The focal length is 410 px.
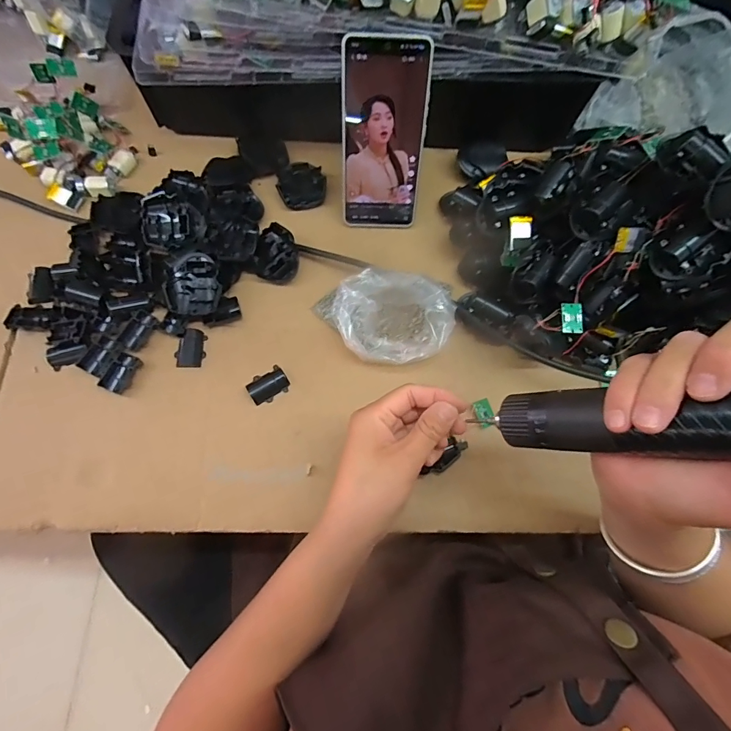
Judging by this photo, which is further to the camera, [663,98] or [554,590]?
[663,98]

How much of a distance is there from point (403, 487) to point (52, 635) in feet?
4.36

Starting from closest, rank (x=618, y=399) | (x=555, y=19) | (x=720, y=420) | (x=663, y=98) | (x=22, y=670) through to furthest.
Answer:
1. (x=720, y=420)
2. (x=618, y=399)
3. (x=555, y=19)
4. (x=663, y=98)
5. (x=22, y=670)

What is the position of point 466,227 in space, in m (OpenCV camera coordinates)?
(0.105, -0.142, 0.425)

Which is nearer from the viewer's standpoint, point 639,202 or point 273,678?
point 273,678

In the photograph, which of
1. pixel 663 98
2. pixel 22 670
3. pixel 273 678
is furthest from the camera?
pixel 22 670

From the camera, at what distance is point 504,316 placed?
1.342 feet

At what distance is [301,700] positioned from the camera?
0.25 m

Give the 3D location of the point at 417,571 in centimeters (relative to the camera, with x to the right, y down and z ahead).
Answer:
(4.2, 16.6, 33.1)

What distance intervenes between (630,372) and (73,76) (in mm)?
617

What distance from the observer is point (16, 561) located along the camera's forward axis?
1028 millimetres

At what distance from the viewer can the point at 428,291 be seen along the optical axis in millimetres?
391

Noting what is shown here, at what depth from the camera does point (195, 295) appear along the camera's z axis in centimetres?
41.2

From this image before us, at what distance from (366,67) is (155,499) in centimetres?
42.2

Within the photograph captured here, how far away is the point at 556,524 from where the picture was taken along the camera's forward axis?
360mm

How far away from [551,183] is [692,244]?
0.12 metres

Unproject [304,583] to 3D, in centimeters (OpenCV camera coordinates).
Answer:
(-4.0, 14.2, 26.7)

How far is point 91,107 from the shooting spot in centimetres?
45.9

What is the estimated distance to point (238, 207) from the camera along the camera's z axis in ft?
1.49

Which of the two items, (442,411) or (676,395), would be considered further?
(442,411)

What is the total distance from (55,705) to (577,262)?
1532mm

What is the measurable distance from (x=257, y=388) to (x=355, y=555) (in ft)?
0.60

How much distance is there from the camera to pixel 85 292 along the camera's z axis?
0.40 meters
